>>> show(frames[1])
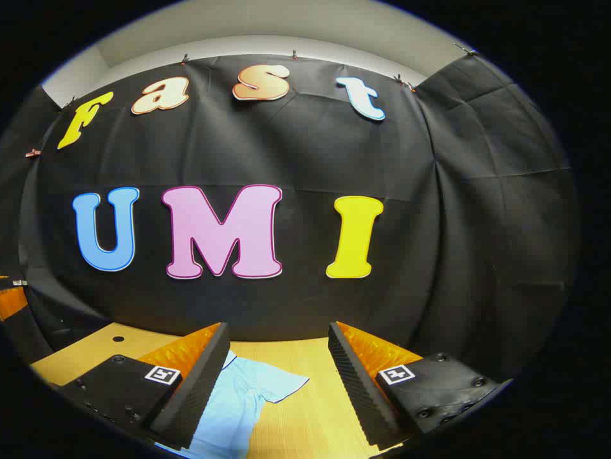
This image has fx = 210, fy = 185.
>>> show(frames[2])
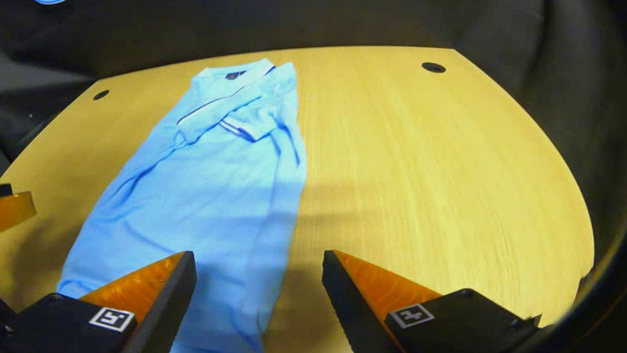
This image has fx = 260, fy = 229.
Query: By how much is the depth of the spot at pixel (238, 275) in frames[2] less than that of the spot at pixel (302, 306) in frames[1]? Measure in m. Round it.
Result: 0.43m
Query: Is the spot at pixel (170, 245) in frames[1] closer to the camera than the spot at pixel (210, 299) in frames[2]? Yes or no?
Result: no
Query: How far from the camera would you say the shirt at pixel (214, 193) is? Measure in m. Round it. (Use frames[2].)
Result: 0.27m
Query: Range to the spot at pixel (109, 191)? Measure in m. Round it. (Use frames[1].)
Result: 0.44m
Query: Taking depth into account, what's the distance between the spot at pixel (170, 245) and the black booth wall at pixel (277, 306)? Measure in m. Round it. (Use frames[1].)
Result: 0.41m
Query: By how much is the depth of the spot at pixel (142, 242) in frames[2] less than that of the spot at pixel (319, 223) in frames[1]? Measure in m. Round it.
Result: 0.39m
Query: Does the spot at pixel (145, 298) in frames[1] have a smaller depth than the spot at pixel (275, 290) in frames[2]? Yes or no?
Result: no
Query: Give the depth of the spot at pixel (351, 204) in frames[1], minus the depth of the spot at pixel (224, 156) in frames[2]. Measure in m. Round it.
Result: 0.31m
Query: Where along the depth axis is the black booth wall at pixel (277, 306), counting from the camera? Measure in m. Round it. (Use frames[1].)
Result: 0.62m
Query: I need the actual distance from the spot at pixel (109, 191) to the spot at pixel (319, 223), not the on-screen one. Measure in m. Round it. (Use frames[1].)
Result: 0.73m
